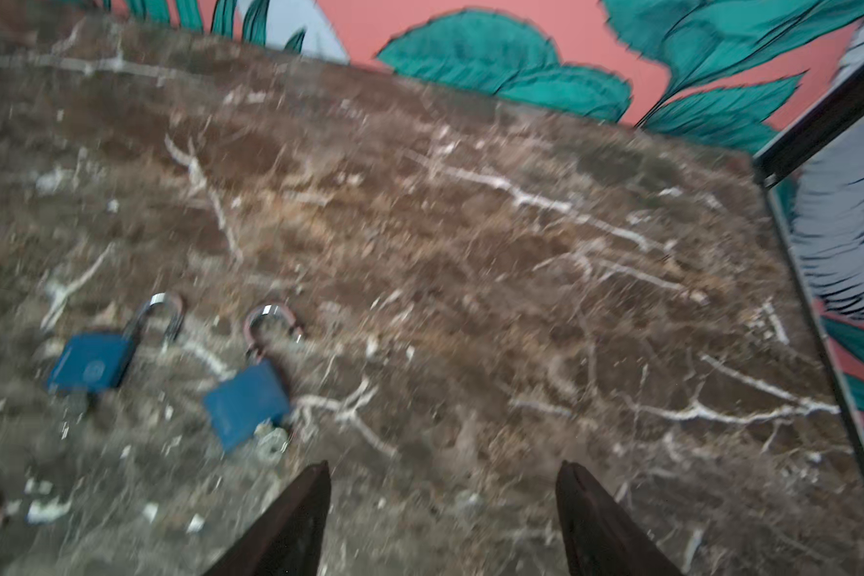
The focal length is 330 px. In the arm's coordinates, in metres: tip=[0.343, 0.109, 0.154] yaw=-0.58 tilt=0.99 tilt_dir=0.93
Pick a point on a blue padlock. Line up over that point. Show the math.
Blue padlock: pixel (248, 402)
Going straight down, the gripper lands at: (420, 489)
Error right in the picture ≈ -0.116 m
Error up in the picture ≈ 0.049 m
Picture right, in the arm's axes = (cos(yaw), sin(yaw)) = (cos(-0.58), sin(-0.58)) = (0.836, -0.548)
Picture up, in the arm's axes = (-sin(yaw), cos(yaw)) = (0.548, 0.836)
Move = error right * picture right + error up * picture up = -0.116 * (0.836, -0.548) + 0.049 * (0.548, 0.836) = (-0.070, 0.105) m
Goal = tip + move = (0.343, 0.109) + (-0.070, 0.105) = (0.273, 0.214) m
Length of the move = sqrt((-0.070)^2 + 0.105^2) = 0.126 m
Lined up before moving (within 0.02 m)? 0.126 >= 0.02, so no
